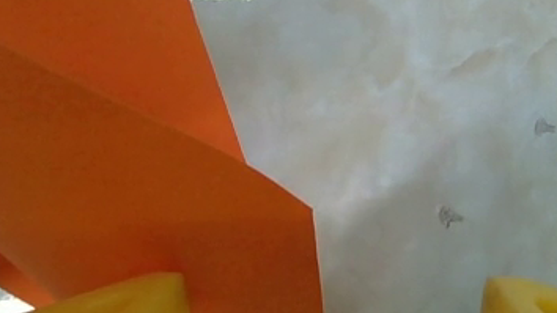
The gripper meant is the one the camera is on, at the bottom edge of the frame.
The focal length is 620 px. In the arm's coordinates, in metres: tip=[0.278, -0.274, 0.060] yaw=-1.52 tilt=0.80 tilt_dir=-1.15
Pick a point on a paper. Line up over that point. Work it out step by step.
Paper: at (32, 104)
Spot straight below the gripper: (288, 277)
Error right in the image: about -0.031 m
Error up in the image: about 0.031 m
Image right, in the arm's axes = (cos(yaw), sin(yaw)) = (cos(-1.52), sin(-1.52)) = (0.051, -0.999)
Image up, in the arm's axes = (-sin(yaw), cos(yaw)) = (0.999, 0.051)
Move = error right * image right + error up * image up = -0.031 * (0.051, -0.999) + 0.031 * (0.999, 0.051) = (0.029, 0.033) m
Goal = tip + move = (0.278, -0.274) + (0.029, 0.033) = (0.307, -0.241) m
Length of the move = sqrt(0.029^2 + 0.033^2) = 0.044 m
Lined up before moving (within 0.02 m)? 0.044 >= 0.02, so no
